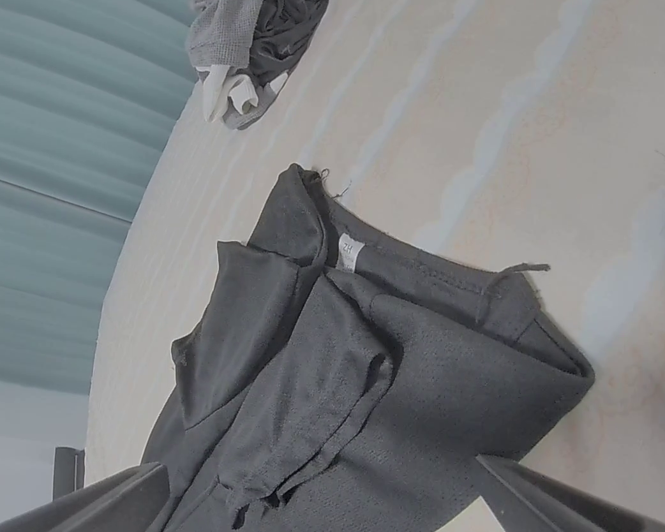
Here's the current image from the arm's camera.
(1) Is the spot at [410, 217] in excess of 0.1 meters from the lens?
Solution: Yep.
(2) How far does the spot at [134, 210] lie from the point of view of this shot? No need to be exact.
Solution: Approximately 1.6 meters.
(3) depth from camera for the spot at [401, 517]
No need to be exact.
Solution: Approximately 0.1 meters.
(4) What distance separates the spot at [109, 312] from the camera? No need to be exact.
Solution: Approximately 1.1 meters.
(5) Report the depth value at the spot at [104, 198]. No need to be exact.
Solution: Approximately 1.4 meters.
